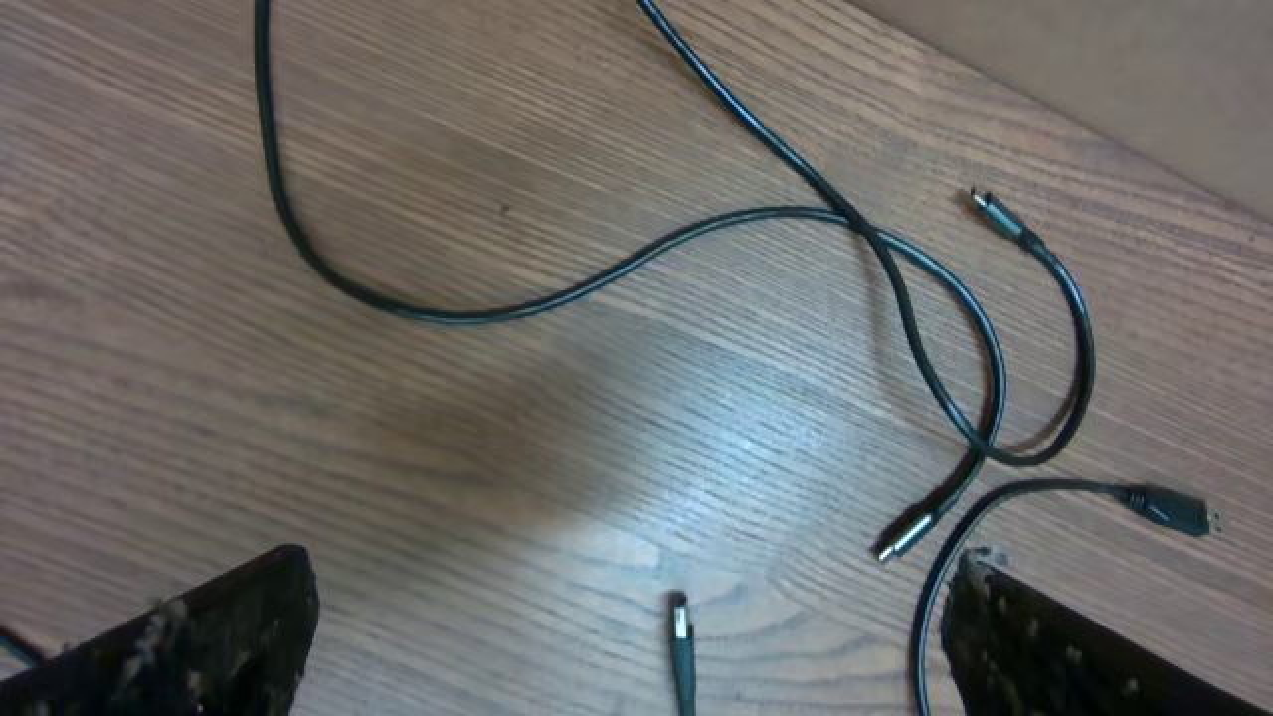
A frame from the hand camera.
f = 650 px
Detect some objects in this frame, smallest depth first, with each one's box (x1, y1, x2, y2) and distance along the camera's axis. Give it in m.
1. black USB cable: [670, 593, 696, 716]; 0.264 m
2. black USB cable: [909, 479, 1221, 716]; 0.286 m

